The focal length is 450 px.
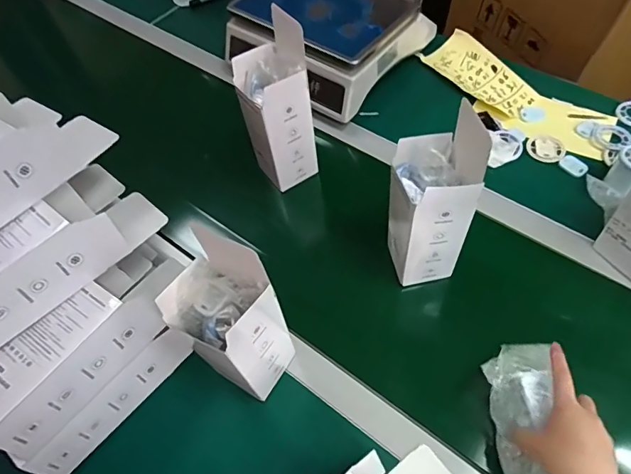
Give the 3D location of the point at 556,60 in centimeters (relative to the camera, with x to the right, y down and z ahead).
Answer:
(49.0, -35.9, 91.1)

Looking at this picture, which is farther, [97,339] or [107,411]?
[107,411]

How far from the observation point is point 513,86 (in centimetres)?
77.7

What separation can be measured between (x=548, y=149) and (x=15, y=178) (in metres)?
0.698

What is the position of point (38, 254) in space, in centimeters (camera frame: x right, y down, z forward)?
(-26.1, 1.7, 43.9)

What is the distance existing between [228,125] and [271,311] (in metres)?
0.985

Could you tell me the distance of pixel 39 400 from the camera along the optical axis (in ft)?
1.427

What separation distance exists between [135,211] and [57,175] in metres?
0.086

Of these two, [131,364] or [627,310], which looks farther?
[627,310]

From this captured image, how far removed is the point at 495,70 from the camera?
0.796 m

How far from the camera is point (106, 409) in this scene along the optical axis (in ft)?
1.671

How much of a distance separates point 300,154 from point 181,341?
0.307 metres

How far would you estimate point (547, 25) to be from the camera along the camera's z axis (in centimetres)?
90.0

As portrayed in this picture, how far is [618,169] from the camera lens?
2.050ft

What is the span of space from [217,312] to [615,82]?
1077 mm

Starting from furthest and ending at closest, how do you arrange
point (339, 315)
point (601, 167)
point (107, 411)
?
1. point (339, 315)
2. point (601, 167)
3. point (107, 411)

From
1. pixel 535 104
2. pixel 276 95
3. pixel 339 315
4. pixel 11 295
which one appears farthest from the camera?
pixel 339 315

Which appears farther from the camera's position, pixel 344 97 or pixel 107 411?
pixel 344 97

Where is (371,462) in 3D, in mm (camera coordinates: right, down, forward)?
(56, 223, 441)

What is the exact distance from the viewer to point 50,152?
45.9 centimetres

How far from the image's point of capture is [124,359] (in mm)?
503

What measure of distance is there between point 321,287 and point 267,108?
451 mm

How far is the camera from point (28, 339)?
460mm
